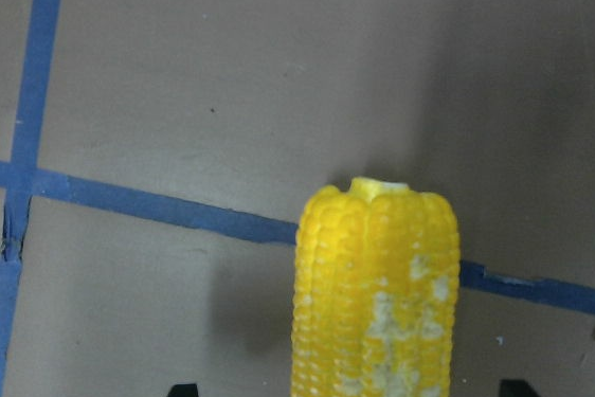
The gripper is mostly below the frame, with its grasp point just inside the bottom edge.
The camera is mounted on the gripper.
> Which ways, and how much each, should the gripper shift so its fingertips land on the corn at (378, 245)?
0.8 cm to the right, 5.2 cm up, 1.5 cm back.
